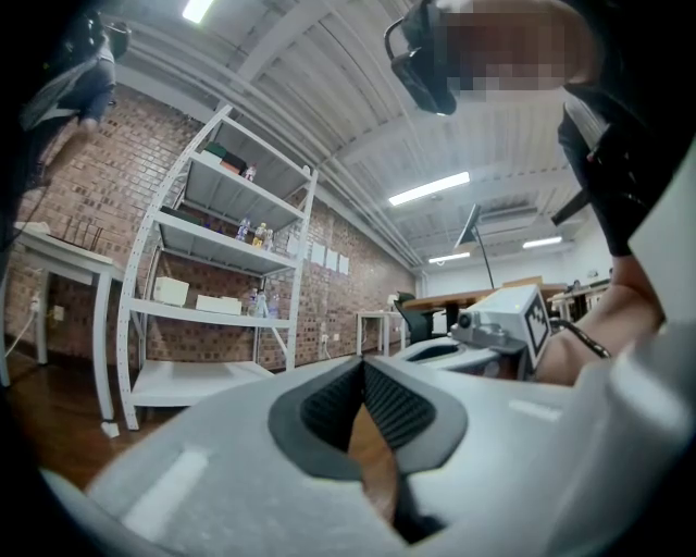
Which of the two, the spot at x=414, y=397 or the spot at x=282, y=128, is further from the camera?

spot at x=282, y=128

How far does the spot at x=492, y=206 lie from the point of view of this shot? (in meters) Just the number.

2.65

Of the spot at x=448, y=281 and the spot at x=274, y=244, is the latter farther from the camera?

no

